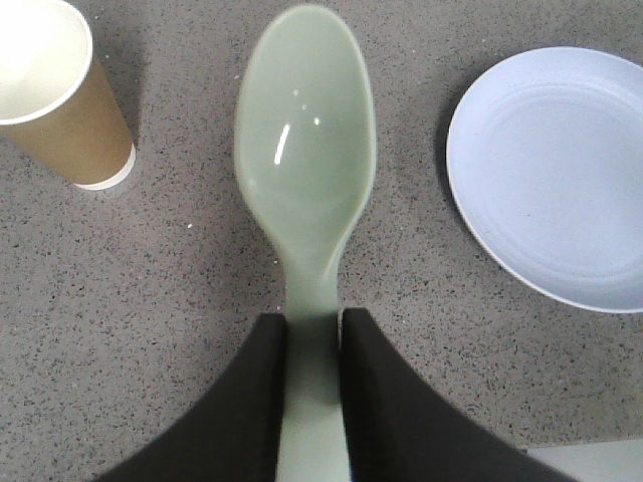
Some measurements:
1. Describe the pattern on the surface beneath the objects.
The surface is grey-brown and covered in fine dark and light speckles.
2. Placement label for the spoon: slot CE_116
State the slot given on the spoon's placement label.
Slot CE_116
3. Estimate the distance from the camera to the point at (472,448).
6.5 cm
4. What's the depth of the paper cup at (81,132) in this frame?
31.4 cm
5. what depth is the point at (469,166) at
40.1 cm
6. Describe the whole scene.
A pale green spoon is held upright in the view by dark gripper fingers above a speckled grey-brown surface. A brown cup with a white interior stands at the upper left, and a round, pale lavender dish sits at the right.
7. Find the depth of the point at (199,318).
36.7 cm
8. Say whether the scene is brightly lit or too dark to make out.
Brightly lit
